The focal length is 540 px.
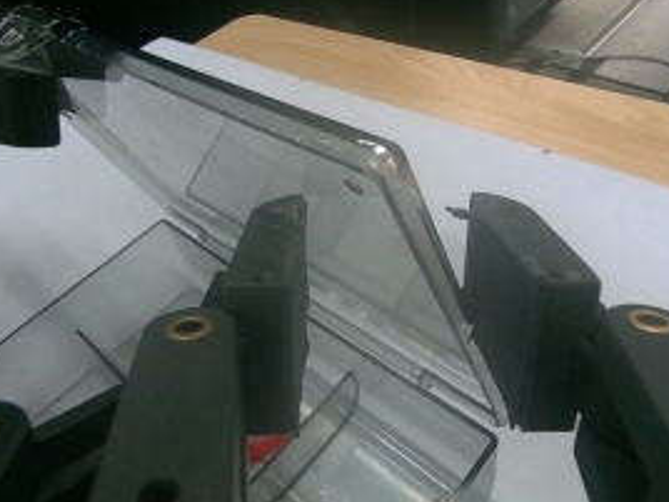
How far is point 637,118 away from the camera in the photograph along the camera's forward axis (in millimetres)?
342

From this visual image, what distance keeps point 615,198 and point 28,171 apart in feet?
1.30

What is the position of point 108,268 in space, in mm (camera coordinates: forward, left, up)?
(247, 102, -8)

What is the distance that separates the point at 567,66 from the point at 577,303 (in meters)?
1.73

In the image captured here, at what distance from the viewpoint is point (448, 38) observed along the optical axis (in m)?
1.45

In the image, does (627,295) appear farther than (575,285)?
Yes

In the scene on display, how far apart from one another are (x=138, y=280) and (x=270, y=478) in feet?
0.38

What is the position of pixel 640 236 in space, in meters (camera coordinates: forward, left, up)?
(0.253, -0.145, 0.007)

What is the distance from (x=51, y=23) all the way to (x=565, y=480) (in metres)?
0.23

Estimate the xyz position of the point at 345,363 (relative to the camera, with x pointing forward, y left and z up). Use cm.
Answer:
(21.4, -0.4, -4.4)

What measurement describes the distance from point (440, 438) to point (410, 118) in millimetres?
228

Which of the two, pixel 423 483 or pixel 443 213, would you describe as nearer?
pixel 423 483

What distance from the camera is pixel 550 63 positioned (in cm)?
159.9

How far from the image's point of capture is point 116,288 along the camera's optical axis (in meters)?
0.25

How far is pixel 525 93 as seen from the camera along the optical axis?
0.39 m

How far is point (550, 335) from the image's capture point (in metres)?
0.07

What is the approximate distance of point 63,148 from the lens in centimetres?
41.9

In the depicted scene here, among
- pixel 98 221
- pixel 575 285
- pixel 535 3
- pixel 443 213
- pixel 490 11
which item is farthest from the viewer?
pixel 535 3

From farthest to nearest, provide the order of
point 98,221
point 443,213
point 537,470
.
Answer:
point 98,221
point 443,213
point 537,470

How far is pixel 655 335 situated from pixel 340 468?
6.35 inches

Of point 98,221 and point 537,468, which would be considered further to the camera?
point 98,221

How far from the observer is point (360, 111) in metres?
0.37

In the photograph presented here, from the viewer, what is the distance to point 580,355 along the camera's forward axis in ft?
0.24
